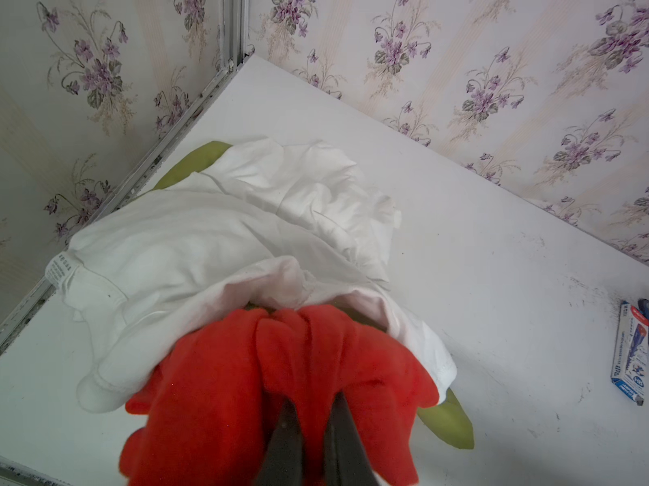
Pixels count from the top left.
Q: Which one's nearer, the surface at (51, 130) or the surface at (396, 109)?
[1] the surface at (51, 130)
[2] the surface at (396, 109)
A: [1] the surface at (51, 130)
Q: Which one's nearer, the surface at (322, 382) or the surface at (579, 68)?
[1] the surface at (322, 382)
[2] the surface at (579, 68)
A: [1] the surface at (322, 382)
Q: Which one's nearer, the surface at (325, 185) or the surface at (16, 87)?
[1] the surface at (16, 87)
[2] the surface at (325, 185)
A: [1] the surface at (16, 87)
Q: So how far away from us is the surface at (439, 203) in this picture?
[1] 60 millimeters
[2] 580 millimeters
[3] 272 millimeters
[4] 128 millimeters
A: [2] 580 millimeters
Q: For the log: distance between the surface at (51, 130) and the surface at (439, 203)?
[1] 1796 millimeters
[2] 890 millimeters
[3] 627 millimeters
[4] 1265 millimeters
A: [3] 627 millimeters
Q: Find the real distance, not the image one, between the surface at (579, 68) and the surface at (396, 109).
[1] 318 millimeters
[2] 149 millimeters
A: [1] 318 millimeters
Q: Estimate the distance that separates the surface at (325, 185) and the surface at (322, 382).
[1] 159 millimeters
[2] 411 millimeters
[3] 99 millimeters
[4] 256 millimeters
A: [2] 411 millimeters
